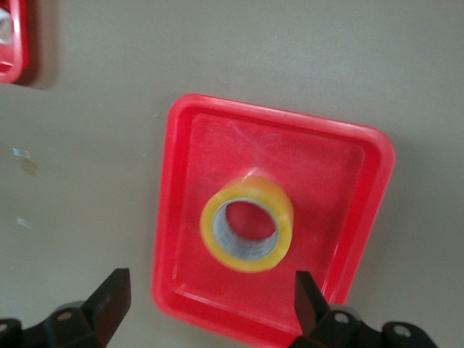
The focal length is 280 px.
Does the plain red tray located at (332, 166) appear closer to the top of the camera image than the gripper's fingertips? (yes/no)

yes

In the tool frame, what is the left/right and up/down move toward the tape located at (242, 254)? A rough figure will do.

0.02 metres to the right and 0.06 metres down

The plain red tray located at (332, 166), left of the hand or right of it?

right

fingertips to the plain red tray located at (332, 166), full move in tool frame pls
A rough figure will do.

0.13 metres to the right, 0.05 metres up and 0.18 metres forward

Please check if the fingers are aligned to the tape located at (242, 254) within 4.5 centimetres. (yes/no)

no

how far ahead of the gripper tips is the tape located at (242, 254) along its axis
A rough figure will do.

about 0.19 metres

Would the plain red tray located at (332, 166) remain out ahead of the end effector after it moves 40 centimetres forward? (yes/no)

no

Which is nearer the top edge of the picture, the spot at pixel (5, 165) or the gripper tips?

the spot at pixel (5, 165)

